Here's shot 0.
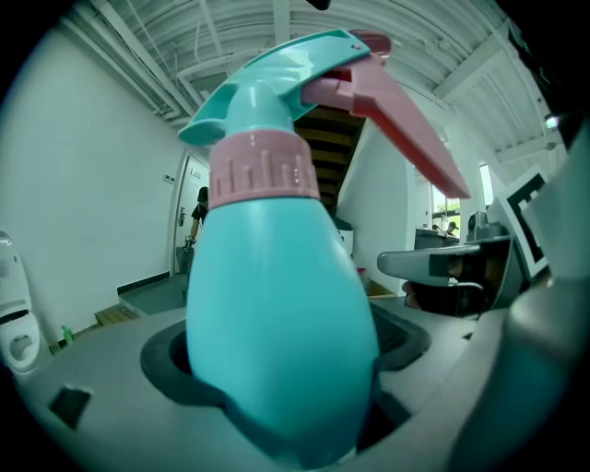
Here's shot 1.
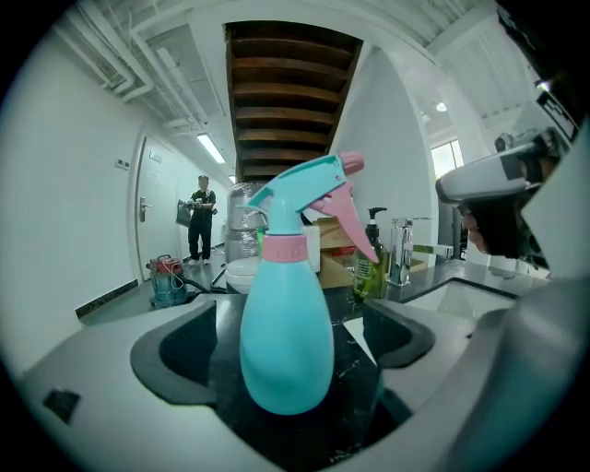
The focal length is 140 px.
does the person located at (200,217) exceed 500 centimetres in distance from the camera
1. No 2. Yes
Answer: 1
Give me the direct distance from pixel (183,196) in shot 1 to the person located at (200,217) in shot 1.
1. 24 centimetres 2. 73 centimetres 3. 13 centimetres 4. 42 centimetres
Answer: 2
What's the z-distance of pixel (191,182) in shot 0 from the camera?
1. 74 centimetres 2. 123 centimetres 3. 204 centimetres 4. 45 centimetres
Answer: 3
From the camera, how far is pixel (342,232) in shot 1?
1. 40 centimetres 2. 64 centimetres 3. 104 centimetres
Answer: 3
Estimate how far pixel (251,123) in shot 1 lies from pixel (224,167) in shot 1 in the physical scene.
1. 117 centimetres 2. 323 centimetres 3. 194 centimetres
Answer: 2
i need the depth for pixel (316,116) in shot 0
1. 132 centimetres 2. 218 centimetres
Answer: 1
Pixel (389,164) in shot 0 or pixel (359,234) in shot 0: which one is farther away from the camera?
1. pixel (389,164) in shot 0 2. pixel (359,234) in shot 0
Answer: 2
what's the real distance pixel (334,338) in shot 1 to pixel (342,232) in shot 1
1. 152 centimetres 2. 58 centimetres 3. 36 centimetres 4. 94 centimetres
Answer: 4
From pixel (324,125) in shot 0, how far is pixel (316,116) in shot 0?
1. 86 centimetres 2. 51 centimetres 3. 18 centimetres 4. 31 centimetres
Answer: 3
